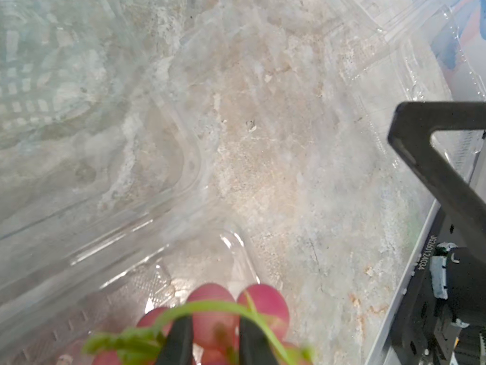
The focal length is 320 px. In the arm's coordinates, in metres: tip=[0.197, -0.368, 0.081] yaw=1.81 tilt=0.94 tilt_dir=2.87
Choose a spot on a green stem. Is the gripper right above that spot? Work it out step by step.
Green stem: at (211, 304)
Going straight down, the gripper lands at: (217, 324)
Error right in the image ≈ -0.001 m
Error up in the image ≈ 0.004 m
Image right, in the arm's axes = (cos(yaw), sin(yaw)) = (cos(1.81), sin(1.81)) = (-0.237, 0.972)
Image up, in the arm's axes = (-sin(yaw), cos(yaw)) = (-0.972, -0.237)
Move = error right × image right + error up × image up = -0.001 × (-0.237, 0.972) + 0.004 × (-0.972, -0.237) = (-0.004, -0.002) m
Goal = tip + move = (0.197, -0.368) + (-0.004, -0.002) = (0.193, -0.370) m
Distance to move = √((-0.004)² + (-0.002)²) = 0.004 m
Lined up (within 0.02 m)? 0.004 < 0.02, so yes
